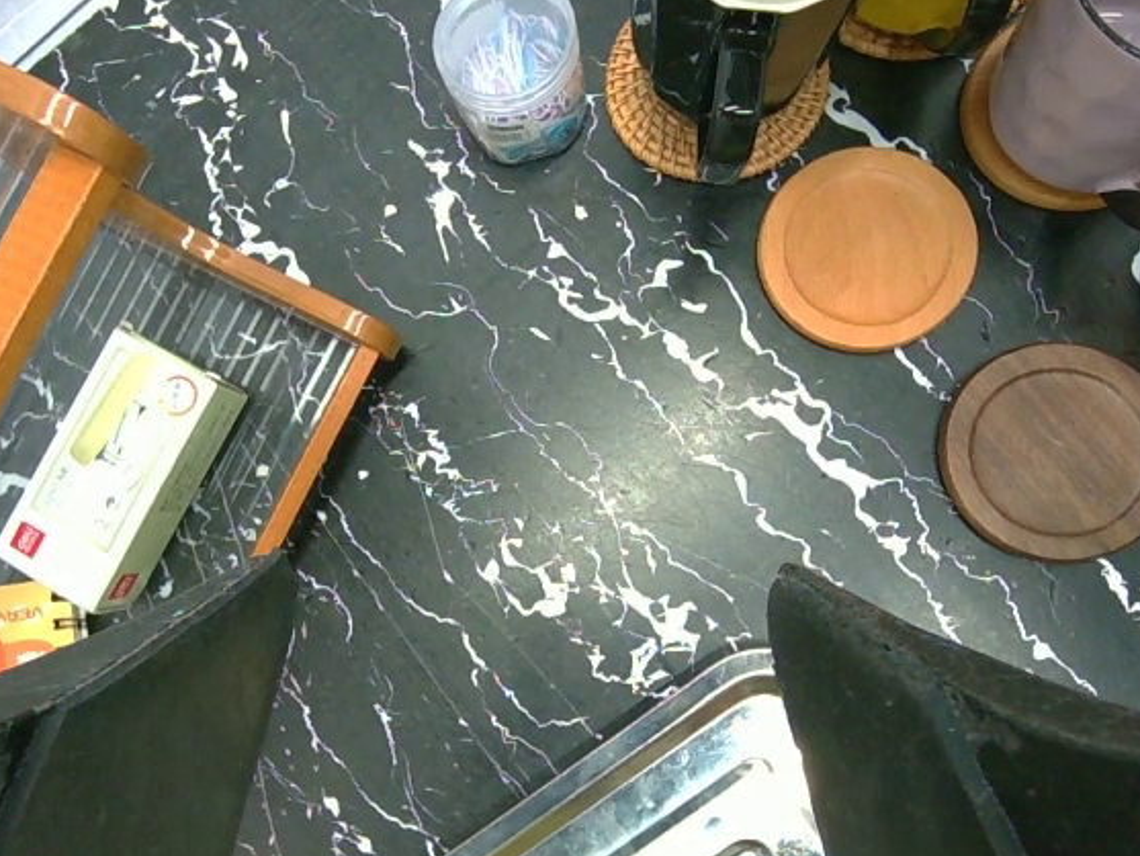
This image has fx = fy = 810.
narrower than 2.4 cm, the small box located at [144, 431]?

No

Give me a length estimate for the small box located at [144, 431]. Measure in cm. Roughly is fine. Digits only.

11

The mauve cup located at [1098, 91] — depth, in cm? Roughly is fine. Digits only.

27

